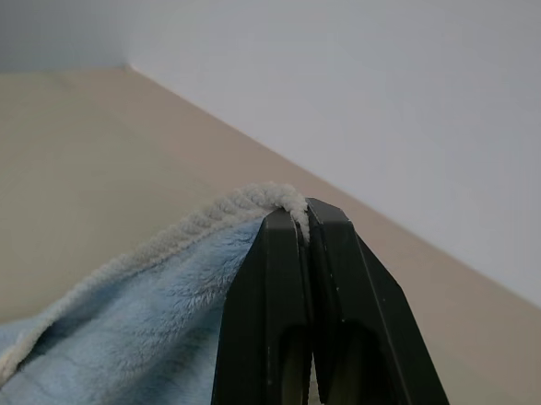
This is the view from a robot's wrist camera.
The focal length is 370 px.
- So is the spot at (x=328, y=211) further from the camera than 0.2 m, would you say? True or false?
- False
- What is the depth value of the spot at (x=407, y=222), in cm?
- Roughly 59.5 cm
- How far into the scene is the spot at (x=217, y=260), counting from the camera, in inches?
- Roughly 3.8 in
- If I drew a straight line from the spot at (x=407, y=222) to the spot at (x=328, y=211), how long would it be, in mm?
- Roughly 552 mm
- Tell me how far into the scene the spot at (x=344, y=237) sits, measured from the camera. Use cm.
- Roughly 7.5 cm
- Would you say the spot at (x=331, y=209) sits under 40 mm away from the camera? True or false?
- False
